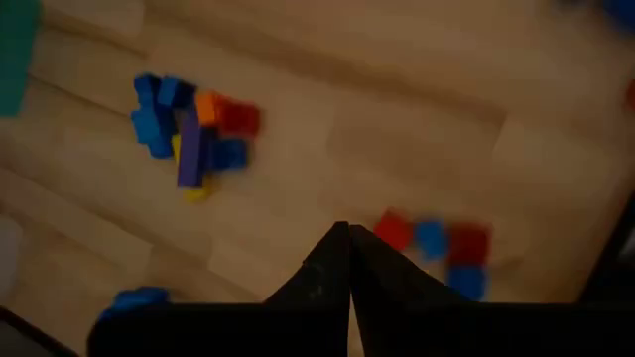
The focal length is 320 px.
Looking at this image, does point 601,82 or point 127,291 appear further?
point 127,291

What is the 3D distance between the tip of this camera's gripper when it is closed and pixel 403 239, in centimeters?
20.1

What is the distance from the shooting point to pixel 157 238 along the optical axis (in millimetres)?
392

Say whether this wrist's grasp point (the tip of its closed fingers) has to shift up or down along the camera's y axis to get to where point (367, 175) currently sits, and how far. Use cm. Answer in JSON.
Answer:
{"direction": "up", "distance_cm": 2.4}

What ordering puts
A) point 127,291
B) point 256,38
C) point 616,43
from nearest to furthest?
1. point 616,43
2. point 256,38
3. point 127,291

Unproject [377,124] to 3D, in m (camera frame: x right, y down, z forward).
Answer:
(0.057, -0.055, 0.319)

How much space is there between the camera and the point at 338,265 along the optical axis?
0.239 ft

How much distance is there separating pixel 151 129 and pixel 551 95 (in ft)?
1.30

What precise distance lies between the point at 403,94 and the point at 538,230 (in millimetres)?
175

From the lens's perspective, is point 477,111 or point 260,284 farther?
point 260,284

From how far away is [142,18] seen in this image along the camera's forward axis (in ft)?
1.25

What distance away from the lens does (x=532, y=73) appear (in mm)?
283

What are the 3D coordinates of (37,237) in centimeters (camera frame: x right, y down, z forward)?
(-39.2, 8.0, 44.1)

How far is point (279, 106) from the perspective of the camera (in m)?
0.34

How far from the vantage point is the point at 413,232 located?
0.998 feet

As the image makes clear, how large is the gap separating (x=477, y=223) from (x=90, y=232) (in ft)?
1.52

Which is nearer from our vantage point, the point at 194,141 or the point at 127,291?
the point at 194,141

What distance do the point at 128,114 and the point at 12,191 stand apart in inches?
8.92

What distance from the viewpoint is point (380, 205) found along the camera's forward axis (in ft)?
1.06

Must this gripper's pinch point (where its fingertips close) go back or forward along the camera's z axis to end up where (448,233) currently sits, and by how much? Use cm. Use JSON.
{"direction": "forward", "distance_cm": 18.5}

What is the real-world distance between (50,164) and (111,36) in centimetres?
19.2

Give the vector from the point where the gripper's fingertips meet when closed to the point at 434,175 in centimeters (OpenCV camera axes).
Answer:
(9.9, -2.3, 19.9)

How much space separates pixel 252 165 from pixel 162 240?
15.3 centimetres

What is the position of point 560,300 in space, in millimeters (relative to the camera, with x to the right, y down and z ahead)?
(216, 109, 286)

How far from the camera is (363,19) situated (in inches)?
12.50

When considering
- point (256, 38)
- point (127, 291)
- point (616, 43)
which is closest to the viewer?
point (616, 43)

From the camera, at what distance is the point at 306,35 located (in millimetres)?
333
